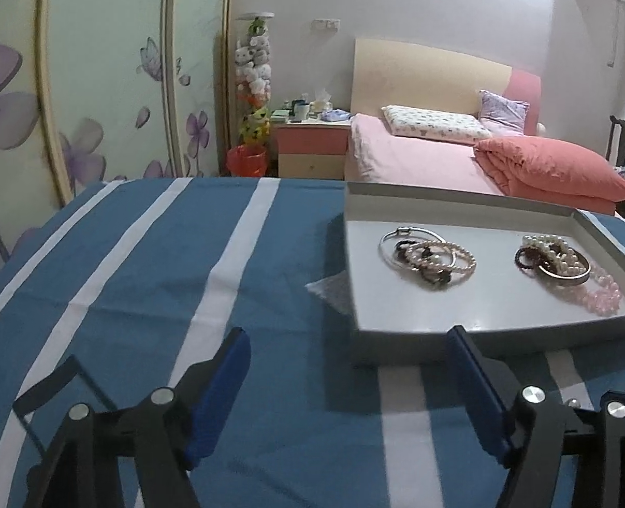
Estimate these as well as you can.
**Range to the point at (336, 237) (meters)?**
approximately 0.302 meters

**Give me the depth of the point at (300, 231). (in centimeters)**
approximately 30.9 centimeters

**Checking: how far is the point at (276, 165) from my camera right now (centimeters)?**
approximately 205.4 centimeters

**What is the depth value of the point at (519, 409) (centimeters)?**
approximately 6.2 centimeters

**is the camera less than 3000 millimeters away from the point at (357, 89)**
yes

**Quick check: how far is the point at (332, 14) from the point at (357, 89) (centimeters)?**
approximately 56.9 centimeters

